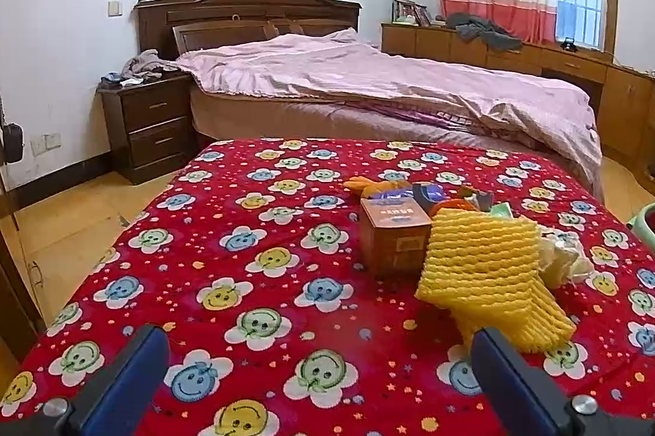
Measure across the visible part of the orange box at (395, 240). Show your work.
Physical size: about 5.9 cm
Edges: (393, 198), (398, 273)
Apparent size = sqrt((398 - 393)^2 + (273 - 198)^2) = 75 px
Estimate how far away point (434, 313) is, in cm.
24.0
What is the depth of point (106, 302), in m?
0.242
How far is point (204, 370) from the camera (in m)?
0.200
